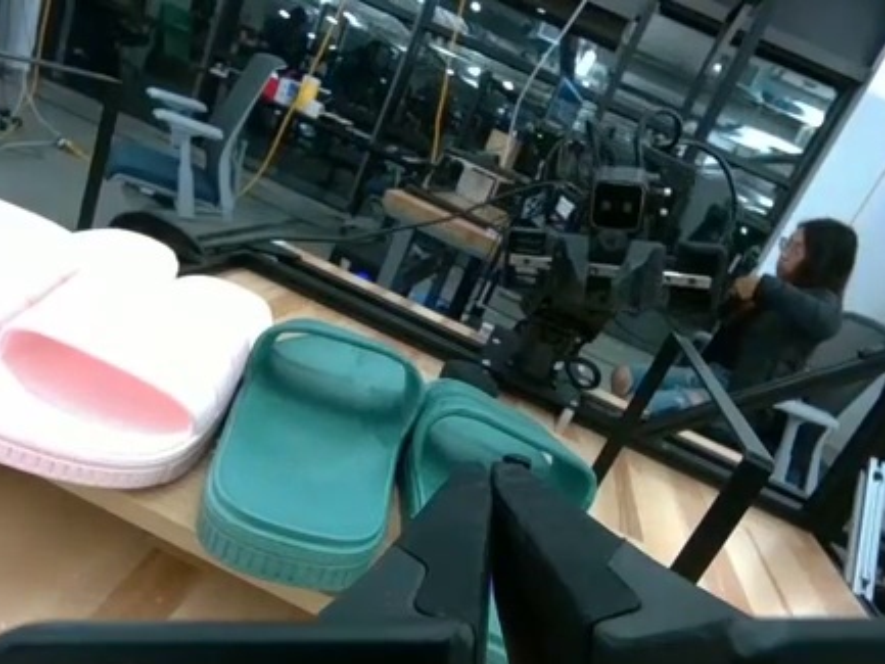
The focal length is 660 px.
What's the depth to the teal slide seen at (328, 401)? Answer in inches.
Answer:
Approx. 13.5 in
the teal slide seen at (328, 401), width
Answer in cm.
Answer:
Approx. 7.9 cm
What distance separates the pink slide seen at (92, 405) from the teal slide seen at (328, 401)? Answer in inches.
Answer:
Approx. 4.3 in
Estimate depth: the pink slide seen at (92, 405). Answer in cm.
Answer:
Approx. 28.9 cm
